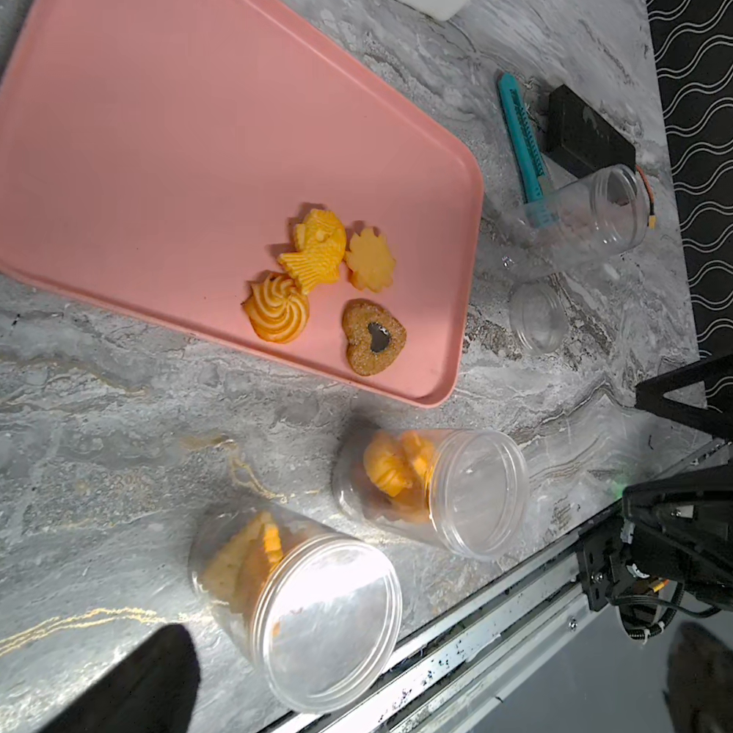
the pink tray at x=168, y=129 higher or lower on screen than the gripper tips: higher
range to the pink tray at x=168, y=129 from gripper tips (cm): 30.4
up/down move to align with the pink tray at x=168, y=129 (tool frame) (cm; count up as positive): 8.0
